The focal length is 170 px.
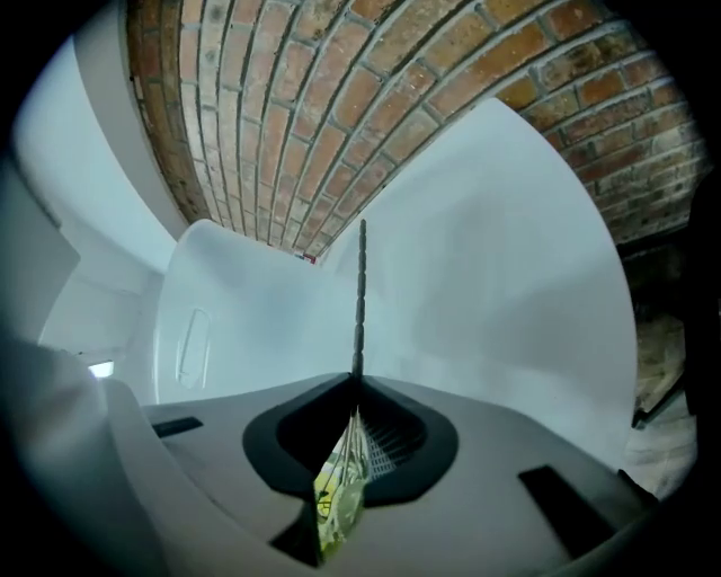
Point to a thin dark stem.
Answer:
(361, 293)

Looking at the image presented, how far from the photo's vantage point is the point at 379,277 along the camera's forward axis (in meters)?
0.268

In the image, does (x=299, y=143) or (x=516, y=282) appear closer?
(x=516, y=282)

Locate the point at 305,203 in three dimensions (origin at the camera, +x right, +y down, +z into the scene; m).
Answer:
(-0.154, -0.242, 0.454)

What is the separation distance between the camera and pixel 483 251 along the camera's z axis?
0.126m

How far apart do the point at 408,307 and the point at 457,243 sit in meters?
0.087

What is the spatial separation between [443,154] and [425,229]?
0.132m

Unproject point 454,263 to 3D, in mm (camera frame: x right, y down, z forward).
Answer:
(92, -23, 151)

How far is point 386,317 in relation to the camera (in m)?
0.218

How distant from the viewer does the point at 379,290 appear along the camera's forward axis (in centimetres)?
25.6

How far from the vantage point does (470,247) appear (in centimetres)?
13.9

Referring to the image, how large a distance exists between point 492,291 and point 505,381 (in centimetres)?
6.6

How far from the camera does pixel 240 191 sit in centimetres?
42.4

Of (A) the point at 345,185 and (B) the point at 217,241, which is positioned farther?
(A) the point at 345,185

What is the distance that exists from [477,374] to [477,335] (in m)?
0.029

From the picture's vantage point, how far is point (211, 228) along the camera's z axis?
0.421 feet

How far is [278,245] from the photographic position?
0.726 m
